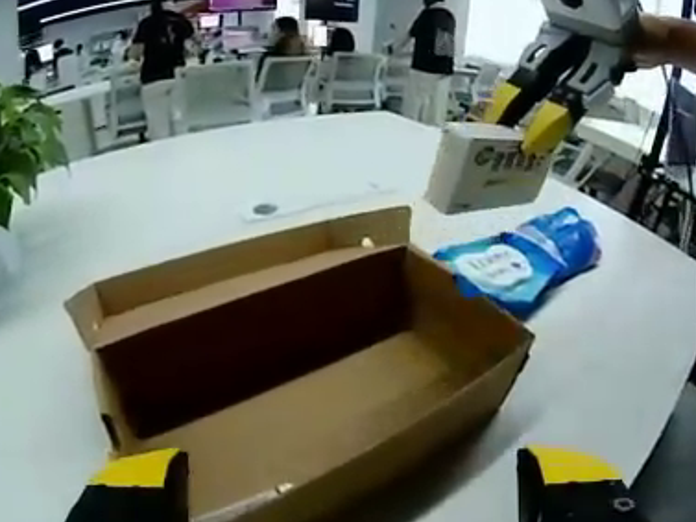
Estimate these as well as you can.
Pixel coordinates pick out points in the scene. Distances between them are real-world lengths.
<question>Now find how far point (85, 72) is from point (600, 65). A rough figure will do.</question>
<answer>20 feet.</answer>
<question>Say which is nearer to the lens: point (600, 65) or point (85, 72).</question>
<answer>Point (600, 65).</answer>
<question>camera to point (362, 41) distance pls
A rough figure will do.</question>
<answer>20 feet.</answer>
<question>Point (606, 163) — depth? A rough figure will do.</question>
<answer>7 feet.</answer>
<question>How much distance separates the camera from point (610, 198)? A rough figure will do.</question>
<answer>7 feet.</answer>
